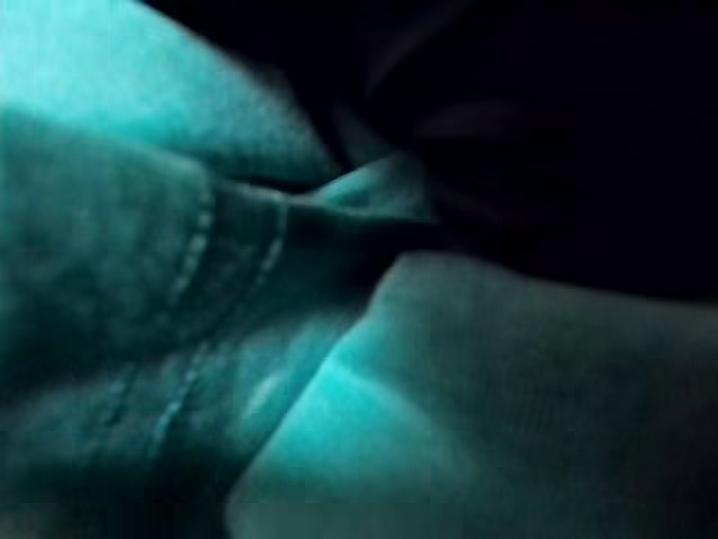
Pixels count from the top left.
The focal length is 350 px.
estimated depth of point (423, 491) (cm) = 7.3
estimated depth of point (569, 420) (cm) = 7.4
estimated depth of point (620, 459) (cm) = 6.9
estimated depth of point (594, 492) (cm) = 6.9
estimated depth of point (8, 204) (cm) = 6.5
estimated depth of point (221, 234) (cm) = 7.4
